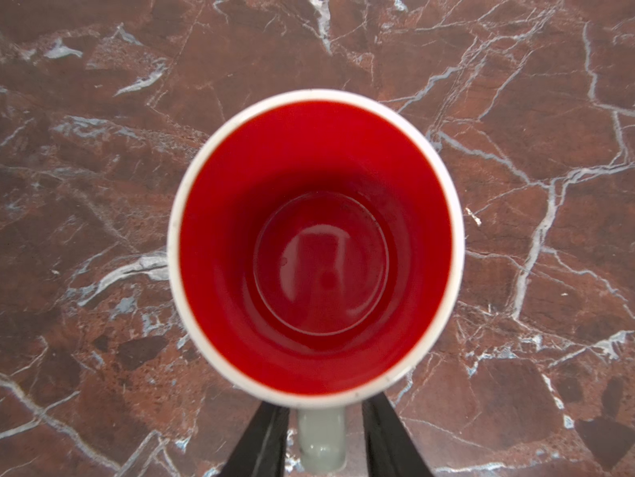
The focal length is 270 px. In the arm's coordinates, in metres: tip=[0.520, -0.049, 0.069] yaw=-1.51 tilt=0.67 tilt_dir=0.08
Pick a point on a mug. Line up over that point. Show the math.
Mug: at (317, 224)
Spot straight below the gripper: (323, 398)
Gap right in the picture ≈ -0.003 m
Gap up in the picture ≈ 0.064 m
Picture right, in the arm's axes = (cos(yaw), sin(yaw)) = (cos(-1.51), sin(-1.51)) = (0.061, -0.998)
Picture up, in the arm's axes = (-sin(yaw), cos(yaw)) = (0.998, 0.061)
Move = gap right * picture right + gap up * picture up = -0.003 * (0.061, -0.998) + 0.064 * (0.998, 0.061) = (0.064, 0.007) m
Target = tip + move = (0.520, -0.049) + (0.064, 0.007) = (0.584, -0.042) m
Distance to move = sqrt(0.064^2 + 0.007^2) = 0.064 m
Already lined up (within 0.02 m)? 0.064 >= 0.02, so no
